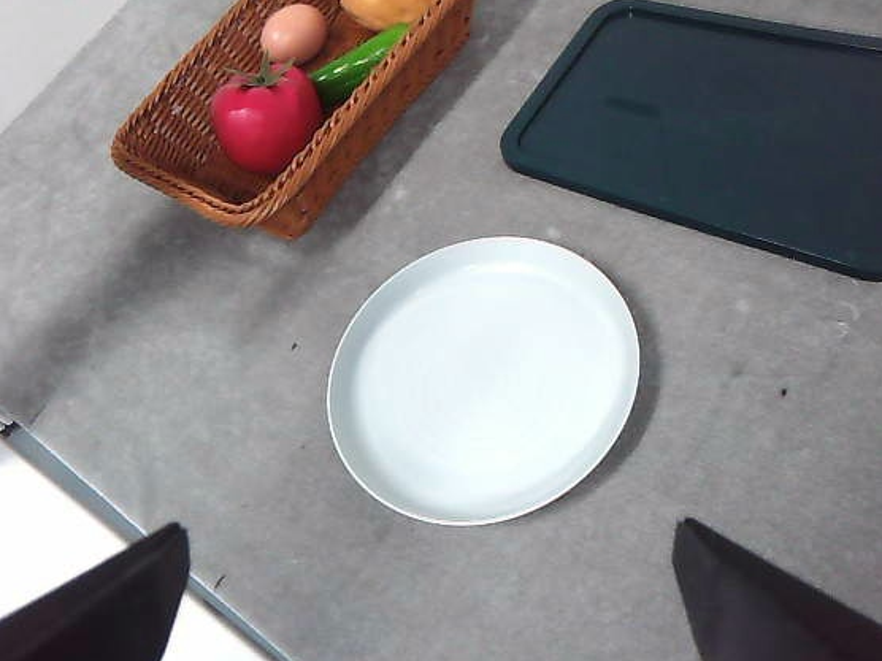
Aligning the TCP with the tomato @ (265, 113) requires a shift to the left.
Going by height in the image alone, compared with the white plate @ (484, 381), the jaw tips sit lower.
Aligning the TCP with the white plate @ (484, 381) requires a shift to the right.
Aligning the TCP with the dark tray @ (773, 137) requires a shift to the right.
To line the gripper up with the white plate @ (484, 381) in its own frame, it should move 1.2 inches right and 3.4 inches down.
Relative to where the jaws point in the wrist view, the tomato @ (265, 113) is 2.3 inches up.
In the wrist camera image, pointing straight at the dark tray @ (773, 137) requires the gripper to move up.
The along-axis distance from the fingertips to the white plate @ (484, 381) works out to 11.4 inches.
